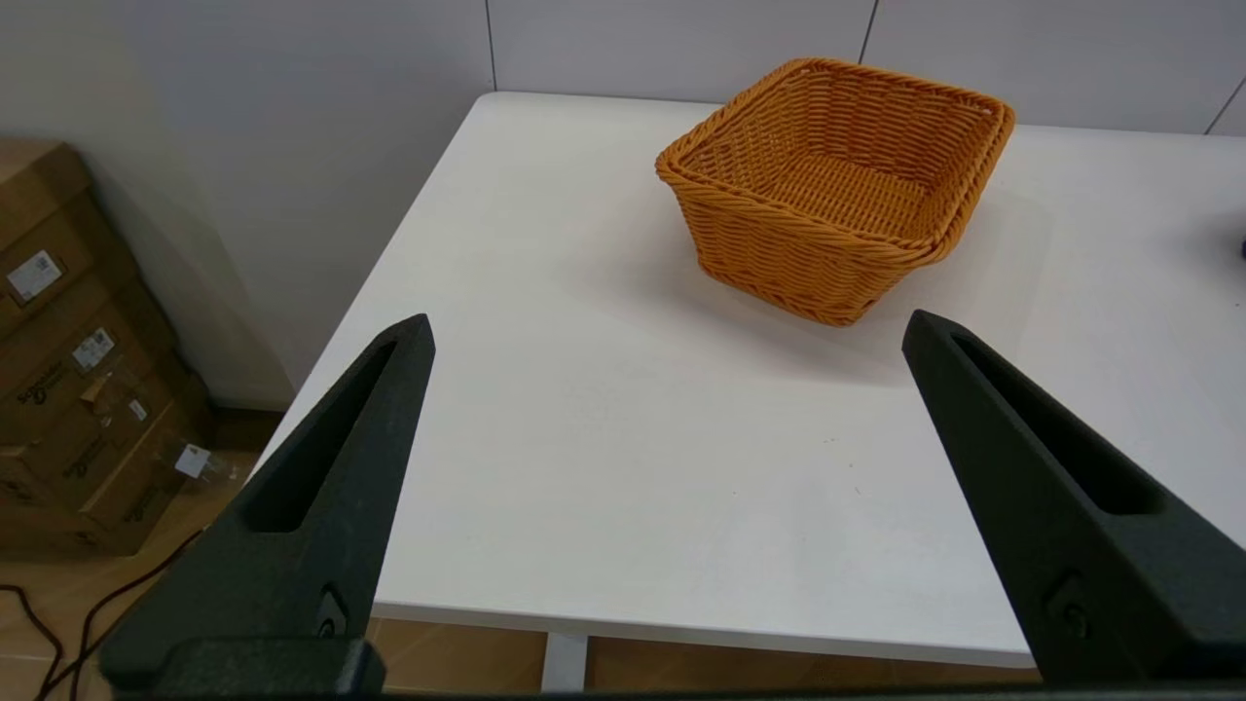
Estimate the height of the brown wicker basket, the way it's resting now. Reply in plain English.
It's 8.9 centimeters tall.
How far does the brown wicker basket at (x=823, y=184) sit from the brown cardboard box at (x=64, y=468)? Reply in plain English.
~106.1 centimeters
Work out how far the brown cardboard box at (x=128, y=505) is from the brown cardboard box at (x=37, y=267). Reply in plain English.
Best guess: 40.2 centimeters.
